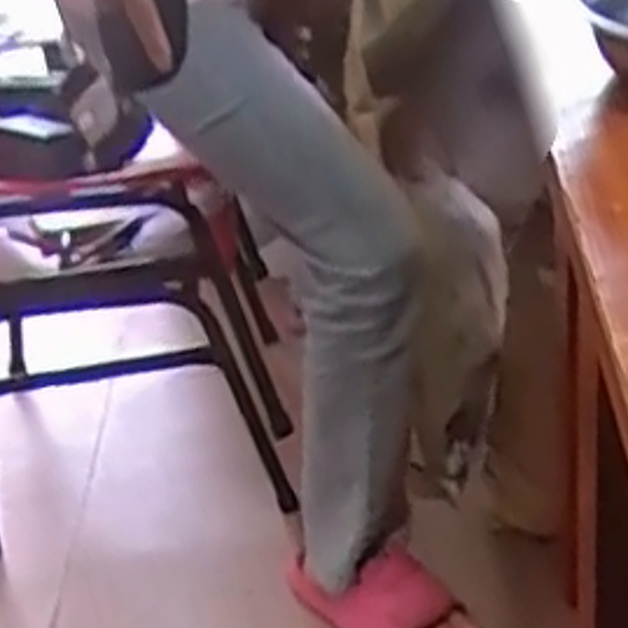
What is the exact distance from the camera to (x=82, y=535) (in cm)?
149.9

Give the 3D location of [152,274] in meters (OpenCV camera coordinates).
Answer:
(-0.164, -0.040, 1.361)

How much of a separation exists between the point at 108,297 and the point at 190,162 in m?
0.173

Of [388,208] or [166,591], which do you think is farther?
[166,591]

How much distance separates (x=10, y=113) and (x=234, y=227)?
0.271 m

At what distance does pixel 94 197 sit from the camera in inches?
55.20

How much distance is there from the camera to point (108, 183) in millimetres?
1337

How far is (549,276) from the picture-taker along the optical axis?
1250 mm

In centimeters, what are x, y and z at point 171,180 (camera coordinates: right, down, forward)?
(-14.4, -13.4, 136.3)

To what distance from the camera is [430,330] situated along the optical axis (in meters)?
1.251

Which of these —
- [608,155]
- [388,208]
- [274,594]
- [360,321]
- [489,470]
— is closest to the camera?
[608,155]

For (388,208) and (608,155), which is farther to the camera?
(388,208)

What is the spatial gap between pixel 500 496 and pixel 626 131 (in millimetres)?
723

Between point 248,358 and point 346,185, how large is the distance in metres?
0.351

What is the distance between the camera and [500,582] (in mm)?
1407

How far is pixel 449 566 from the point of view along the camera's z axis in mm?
1438

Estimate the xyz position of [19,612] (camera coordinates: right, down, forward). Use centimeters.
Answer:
(-31.4, 31.9, 140.5)

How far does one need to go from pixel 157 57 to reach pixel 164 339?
35.9 cm

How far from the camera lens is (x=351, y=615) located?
4.276 ft

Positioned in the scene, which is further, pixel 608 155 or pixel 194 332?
pixel 194 332

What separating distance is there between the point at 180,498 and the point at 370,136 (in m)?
0.471

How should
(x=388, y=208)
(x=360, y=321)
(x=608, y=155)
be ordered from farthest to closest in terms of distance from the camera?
(x=360, y=321) > (x=388, y=208) > (x=608, y=155)

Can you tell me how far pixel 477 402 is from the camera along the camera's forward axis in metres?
1.575
